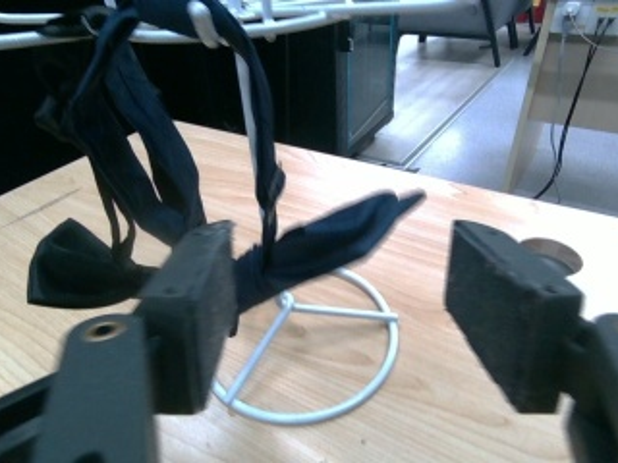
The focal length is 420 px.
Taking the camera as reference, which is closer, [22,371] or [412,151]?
[22,371]

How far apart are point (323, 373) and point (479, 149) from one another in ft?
6.13

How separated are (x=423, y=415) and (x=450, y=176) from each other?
63.81 inches

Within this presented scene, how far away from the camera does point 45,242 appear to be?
180 millimetres

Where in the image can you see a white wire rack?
[315, 319]

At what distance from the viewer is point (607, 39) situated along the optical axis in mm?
1119

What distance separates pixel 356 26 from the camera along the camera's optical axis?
5.113 feet

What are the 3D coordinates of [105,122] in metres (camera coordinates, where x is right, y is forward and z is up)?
(-0.072, 0.147, 0.038)

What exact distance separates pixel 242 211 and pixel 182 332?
360mm

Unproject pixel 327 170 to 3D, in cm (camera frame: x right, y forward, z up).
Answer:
(2.1, 48.3, 7.0)

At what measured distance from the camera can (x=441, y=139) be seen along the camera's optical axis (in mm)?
2017

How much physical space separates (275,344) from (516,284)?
232 millimetres

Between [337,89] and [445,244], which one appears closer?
[445,244]

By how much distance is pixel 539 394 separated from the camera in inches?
2.92

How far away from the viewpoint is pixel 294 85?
140.2cm

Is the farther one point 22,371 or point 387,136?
point 387,136

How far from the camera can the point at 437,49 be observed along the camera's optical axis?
334.9 centimetres

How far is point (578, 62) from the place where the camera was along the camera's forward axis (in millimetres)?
1181
